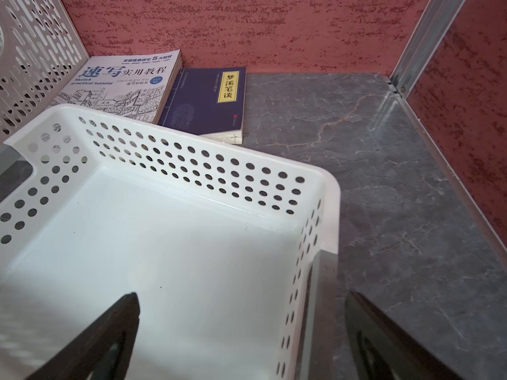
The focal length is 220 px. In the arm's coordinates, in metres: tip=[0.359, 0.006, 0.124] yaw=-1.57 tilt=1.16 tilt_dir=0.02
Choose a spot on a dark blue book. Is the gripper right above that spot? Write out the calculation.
Dark blue book: pixel (206, 103)
Where the gripper would land: (244, 341)
Gap right in the image ≈ -0.059 m
Gap up in the image ≈ 0.296 m
Image right, in the arm's axes = (cos(yaw), sin(yaw)) = (cos(-1.57), sin(-1.57)) = (0.001, -1.000)
Image up, in the arm's axes = (-sin(yaw), cos(yaw)) = (1.000, 0.001)
Move = gap right × image right + gap up × image up = -0.059 × (0.001, -1.000) + 0.296 × (1.000, 0.001) = (0.296, 0.059) m
New position = tip + move = (0.359, 0.006) + (0.296, 0.059) = (0.655, 0.065) m
Distance to move = √(0.296² + 0.059²) = 0.302 m
Lined up (within 0.02 m)? 0.302 ≥ 0.02, so no
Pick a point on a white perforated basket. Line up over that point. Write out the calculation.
White perforated basket: pixel (200, 167)
Where the gripper would land: (244, 341)
Gap right in the image ≈ -0.044 m
Gap up in the image ≈ 0.135 m
Image right, in the arm's axes = (cos(yaw), sin(yaw)) = (cos(-1.57), sin(-1.57)) = (0.001, -1.000)
Image up, in the arm's axes = (-sin(yaw), cos(yaw)) = (1.000, 0.001)
Move = gap right × image right + gap up × image up = -0.044 × (0.001, -1.000) + 0.135 × (1.000, 0.001) = (0.135, 0.044) m
New position = tip + move = (0.359, 0.006) + (0.135, 0.044) = (0.494, 0.050) m
Distance to move = √(0.135² + 0.044²) = 0.142 m
Lined up before the move (within 0.02 m)? 0.142 ≥ 0.02, so no
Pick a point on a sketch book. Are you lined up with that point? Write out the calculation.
Sketch book: pixel (122, 86)
Where the gripper would land: (244, 341)
Gap right in the image ≈ -0.209 m
Gap up in the image ≈ 0.339 m
Image right, in the arm's axes = (cos(yaw), sin(yaw)) = (cos(-1.57), sin(-1.57)) = (0.001, -1.000)
Image up, in the arm's axes = (-sin(yaw), cos(yaw)) = (1.000, 0.001)
Move = gap right × image right + gap up × image up = -0.209 × (0.001, -1.000) + 0.339 × (1.000, 0.001) = (0.339, 0.209) m
New position = tip + move = (0.359, 0.006) + (0.339, 0.209) = (0.698, 0.215) m
Distance to move = √(0.339² + 0.209²) = 0.398 m
Lined up (within 0.02 m)? 0.398 ≥ 0.02, so no
